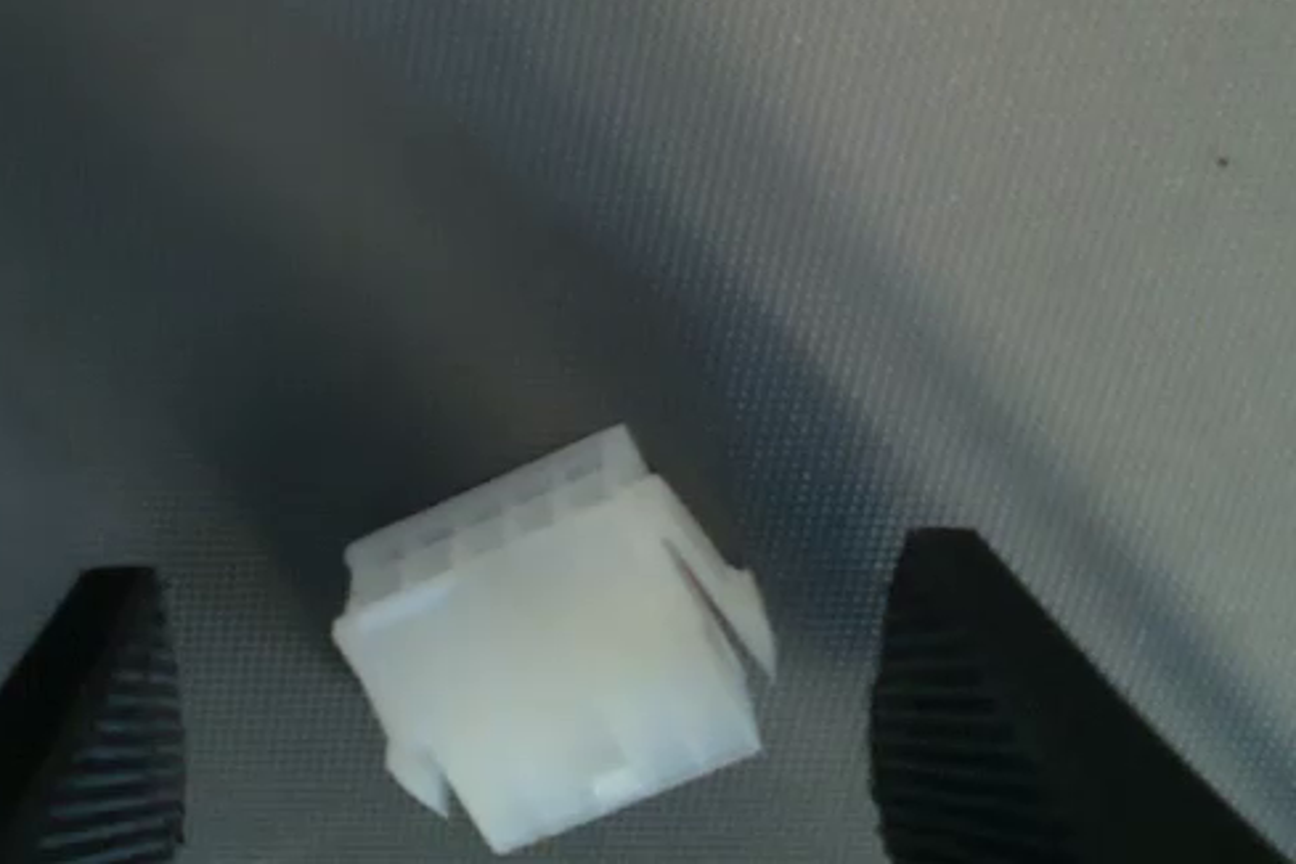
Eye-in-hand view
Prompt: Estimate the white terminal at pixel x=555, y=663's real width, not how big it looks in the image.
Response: About 2.9 cm.

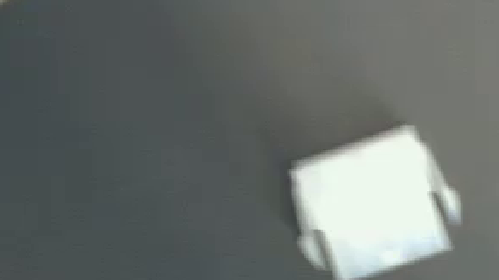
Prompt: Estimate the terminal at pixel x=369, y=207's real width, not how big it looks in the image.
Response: About 3.1 cm.

